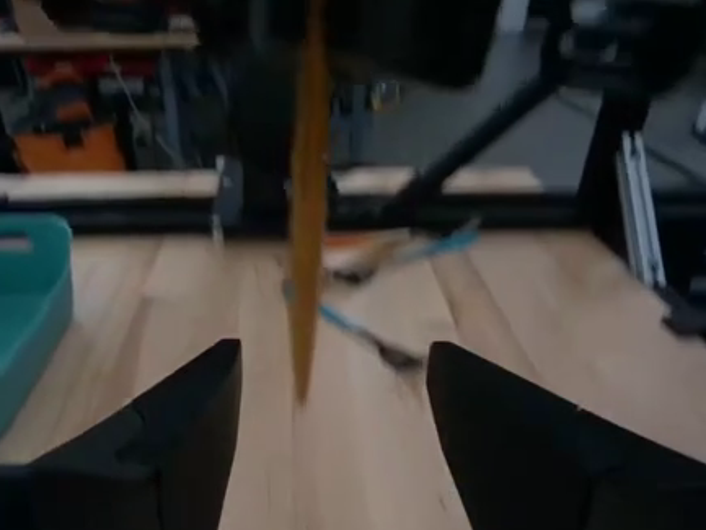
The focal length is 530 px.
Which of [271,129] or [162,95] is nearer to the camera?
[271,129]

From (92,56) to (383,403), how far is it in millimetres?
3263

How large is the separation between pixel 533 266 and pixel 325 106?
492 mm

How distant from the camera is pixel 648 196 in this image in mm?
565

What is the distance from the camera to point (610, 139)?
1.932 feet

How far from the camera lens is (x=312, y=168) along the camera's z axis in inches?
4.39

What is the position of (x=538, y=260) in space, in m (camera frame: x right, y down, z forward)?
(0.189, -0.005, 0.568)

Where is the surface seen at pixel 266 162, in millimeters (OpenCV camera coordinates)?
(-91, -106, 544)

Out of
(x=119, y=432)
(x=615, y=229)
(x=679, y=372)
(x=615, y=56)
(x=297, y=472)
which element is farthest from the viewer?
(x=615, y=229)

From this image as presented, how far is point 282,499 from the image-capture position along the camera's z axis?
0.303 metres

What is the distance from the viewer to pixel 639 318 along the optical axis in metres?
0.486

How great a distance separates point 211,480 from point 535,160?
2.642 metres

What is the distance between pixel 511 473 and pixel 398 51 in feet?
0.236

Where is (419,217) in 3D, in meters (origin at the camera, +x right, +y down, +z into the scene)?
(0.072, -0.053, 0.603)

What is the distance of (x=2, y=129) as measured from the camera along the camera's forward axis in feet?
8.957

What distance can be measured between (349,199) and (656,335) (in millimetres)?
332

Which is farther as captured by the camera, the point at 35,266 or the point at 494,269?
the point at 494,269

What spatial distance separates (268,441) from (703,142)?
4095 mm

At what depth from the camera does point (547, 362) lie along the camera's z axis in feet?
1.393

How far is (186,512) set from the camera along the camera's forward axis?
6.6 centimetres

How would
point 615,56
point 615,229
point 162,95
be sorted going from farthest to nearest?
1. point 162,95
2. point 615,229
3. point 615,56

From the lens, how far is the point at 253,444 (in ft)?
1.102

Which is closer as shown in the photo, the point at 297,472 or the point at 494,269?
the point at 297,472
